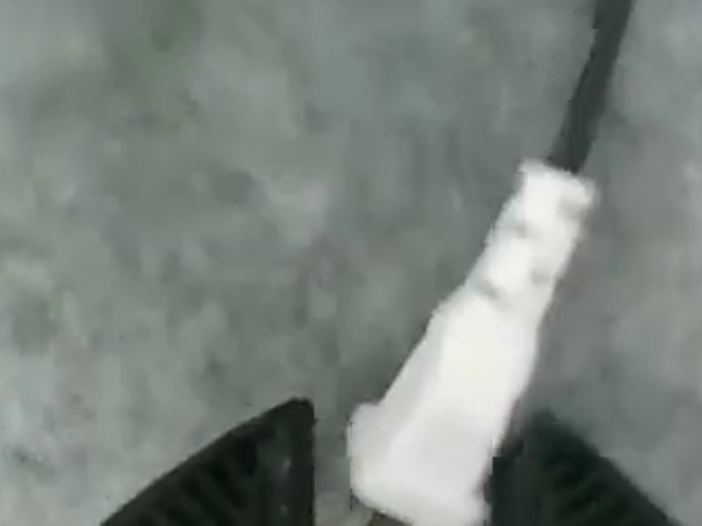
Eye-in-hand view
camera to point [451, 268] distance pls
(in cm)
11.4
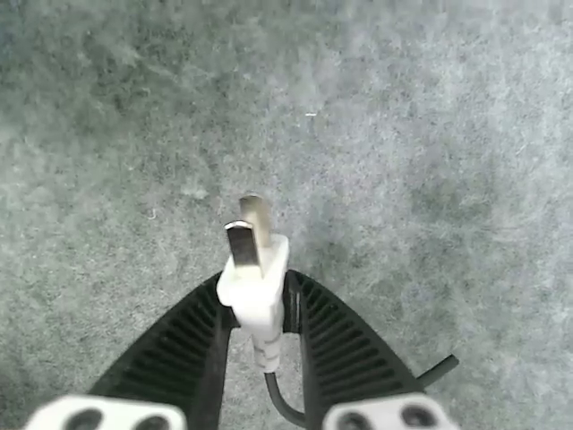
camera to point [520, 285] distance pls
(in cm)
18.9
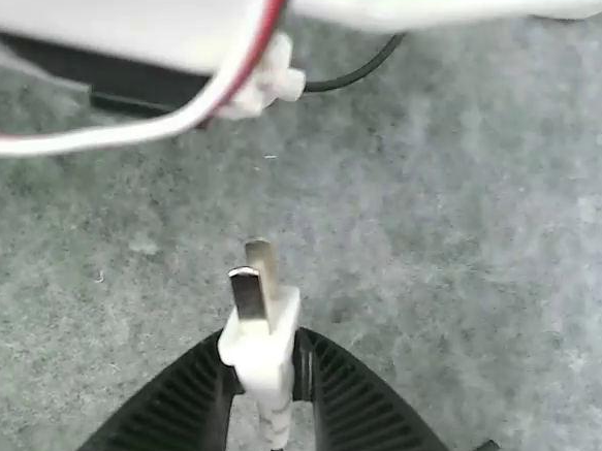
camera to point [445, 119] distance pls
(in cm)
17.4
